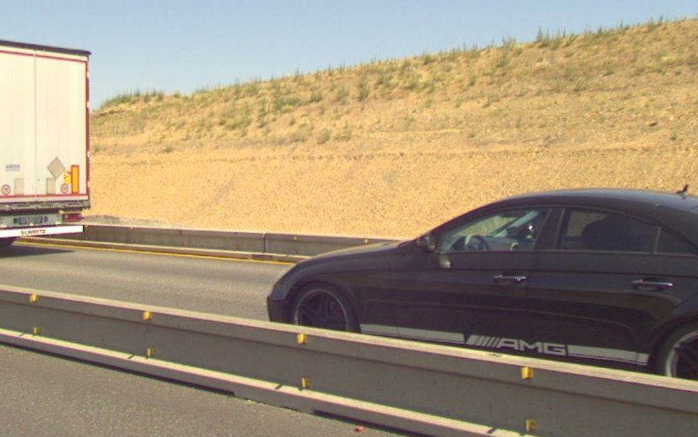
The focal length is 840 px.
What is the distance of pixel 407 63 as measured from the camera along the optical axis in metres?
62.7

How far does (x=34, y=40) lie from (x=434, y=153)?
105 feet

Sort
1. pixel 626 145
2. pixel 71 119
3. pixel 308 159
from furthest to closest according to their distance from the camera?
1. pixel 308 159
2. pixel 626 145
3. pixel 71 119

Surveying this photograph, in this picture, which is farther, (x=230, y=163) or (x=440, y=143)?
(x=230, y=163)

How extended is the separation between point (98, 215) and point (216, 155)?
131 ft

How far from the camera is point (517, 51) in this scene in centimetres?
5773

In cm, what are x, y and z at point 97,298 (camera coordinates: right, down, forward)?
(-322, 99, 1052)

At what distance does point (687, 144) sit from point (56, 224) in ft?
99.0

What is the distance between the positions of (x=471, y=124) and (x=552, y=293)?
46.7m

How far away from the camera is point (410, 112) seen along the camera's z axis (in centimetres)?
5581

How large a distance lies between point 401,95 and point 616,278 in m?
54.4

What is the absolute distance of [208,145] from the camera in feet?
191

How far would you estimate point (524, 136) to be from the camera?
4342 centimetres

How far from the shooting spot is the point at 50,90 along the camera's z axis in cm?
1498

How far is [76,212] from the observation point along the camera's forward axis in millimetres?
15568

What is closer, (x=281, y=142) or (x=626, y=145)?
(x=626, y=145)

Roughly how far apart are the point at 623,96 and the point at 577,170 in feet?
37.8

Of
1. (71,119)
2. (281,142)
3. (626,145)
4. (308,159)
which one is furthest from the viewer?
(281,142)

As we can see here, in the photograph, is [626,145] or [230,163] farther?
[230,163]

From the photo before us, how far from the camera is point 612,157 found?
127 feet

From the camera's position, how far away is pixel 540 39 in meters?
58.1

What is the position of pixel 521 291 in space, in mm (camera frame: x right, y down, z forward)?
(1116, 455, 5649)

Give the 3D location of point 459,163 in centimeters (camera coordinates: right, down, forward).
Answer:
(553, -273, 4312)
